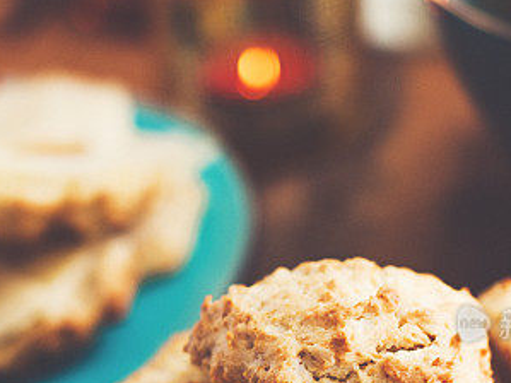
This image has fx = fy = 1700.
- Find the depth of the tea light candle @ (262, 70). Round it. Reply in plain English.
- I'd estimate 0.58 metres.
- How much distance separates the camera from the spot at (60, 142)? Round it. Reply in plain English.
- About 0.52 metres from the camera.
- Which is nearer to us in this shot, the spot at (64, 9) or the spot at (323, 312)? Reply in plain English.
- Should be the spot at (323, 312).
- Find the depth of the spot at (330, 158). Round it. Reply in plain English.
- Approximately 0.57 metres.
